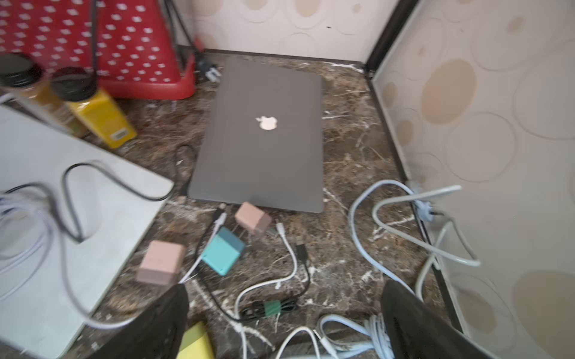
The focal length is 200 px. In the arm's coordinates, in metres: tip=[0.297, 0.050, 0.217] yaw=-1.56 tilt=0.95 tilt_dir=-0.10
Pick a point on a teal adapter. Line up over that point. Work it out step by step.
Teal adapter: at (222, 252)
Spot straight below the gripper: (263, 291)
Offset right in the image ≈ -0.058 m
Offset up in the image ≈ 0.043 m
Image right, in the arm's axes = (cos(yaw), sin(yaw)) = (cos(-1.56), sin(-1.56)) = (0.011, -1.000)
Image up, in the arm's axes = (-sin(yaw), cos(yaw)) = (1.000, 0.011)
Move = offset right · image right + offset up · image up = -0.058 · (0.011, -1.000) + 0.043 · (1.000, 0.011) = (0.042, 0.058) m
New position = tip + move = (0.297, 0.050) + (0.042, 0.058) = (0.339, 0.108) m
Distance to move = √(0.042² + 0.058²) = 0.072 m
Lined up to begin with (within 0.02 m)? 0.072 ≥ 0.02, so no
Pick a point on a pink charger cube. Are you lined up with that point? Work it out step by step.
Pink charger cube: at (158, 271)
Spot straight below the gripper: (263, 291)
Offset right in the image ≈ -0.130 m
Offset up in the image ≈ 0.019 m
Image right, in the arm's axes = (cos(yaw), sin(yaw)) = (cos(-1.56), sin(-1.56)) = (0.011, -1.000)
Image up, in the arm's axes = (-sin(yaw), cos(yaw)) = (1.000, 0.011)
Move = offset right · image right + offset up · image up = -0.130 · (0.011, -1.000) + 0.019 · (1.000, 0.011) = (0.018, 0.130) m
New position = tip + move = (0.297, 0.050) + (0.018, 0.130) = (0.315, 0.180) m
Distance to move = √(0.018² + 0.130²) = 0.131 m
Lined up (within 0.02 m)? 0.131 ≥ 0.02, so no
